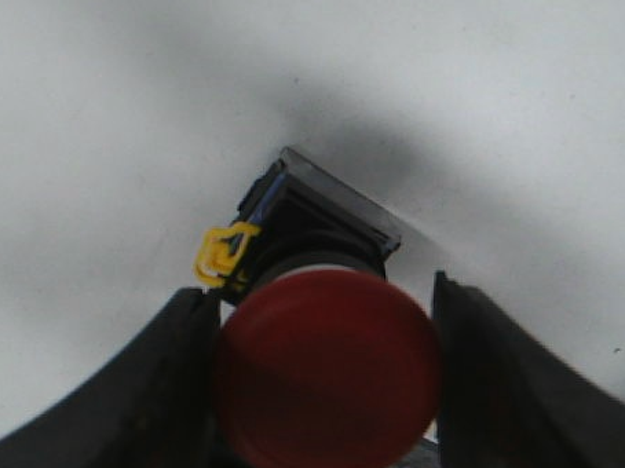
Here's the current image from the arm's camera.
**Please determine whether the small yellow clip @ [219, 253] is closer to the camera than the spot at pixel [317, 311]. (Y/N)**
N.

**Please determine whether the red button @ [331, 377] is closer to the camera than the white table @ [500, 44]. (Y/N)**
Y.

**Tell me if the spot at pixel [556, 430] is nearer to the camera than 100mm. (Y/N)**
Y.

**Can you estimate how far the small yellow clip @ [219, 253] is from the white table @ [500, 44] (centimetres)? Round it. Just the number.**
9

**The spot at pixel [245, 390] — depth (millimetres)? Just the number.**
110

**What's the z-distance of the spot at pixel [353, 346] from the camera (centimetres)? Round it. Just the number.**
11

